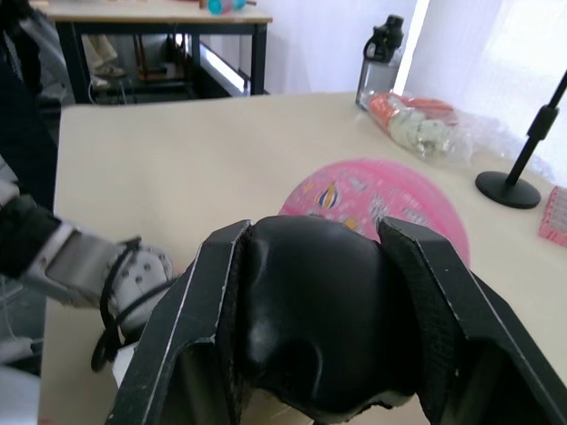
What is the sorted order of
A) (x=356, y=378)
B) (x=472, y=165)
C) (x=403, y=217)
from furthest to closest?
(x=472, y=165) → (x=403, y=217) → (x=356, y=378)

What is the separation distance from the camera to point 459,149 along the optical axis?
64.0cm

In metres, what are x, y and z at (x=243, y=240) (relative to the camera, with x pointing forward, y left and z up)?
(0.084, 0.009, -0.007)

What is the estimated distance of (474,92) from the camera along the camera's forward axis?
0.826 m

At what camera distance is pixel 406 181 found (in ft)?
0.953

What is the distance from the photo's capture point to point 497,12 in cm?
74.9

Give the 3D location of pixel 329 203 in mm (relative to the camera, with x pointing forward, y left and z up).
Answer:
(286, -37, 8)

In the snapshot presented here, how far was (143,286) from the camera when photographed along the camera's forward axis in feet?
0.939

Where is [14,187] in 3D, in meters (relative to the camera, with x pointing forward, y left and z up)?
(0.282, 0.219, 0.021)

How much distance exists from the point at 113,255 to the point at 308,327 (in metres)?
0.280

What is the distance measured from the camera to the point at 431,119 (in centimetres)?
71.3

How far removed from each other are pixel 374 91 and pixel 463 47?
238 millimetres

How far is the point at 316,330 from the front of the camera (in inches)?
2.61

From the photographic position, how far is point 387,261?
8.1 cm

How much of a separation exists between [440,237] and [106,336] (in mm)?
275

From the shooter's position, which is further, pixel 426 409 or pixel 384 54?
pixel 384 54

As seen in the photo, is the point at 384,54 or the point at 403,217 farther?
the point at 384,54

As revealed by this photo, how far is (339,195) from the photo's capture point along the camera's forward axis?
0.286m

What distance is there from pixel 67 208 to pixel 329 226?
50.1cm

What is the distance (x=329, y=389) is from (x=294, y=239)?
32 mm

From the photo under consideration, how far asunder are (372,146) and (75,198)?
21.14 inches

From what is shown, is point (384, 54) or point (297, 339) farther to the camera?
point (384, 54)

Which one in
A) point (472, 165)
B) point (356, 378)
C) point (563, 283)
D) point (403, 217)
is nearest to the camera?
point (356, 378)
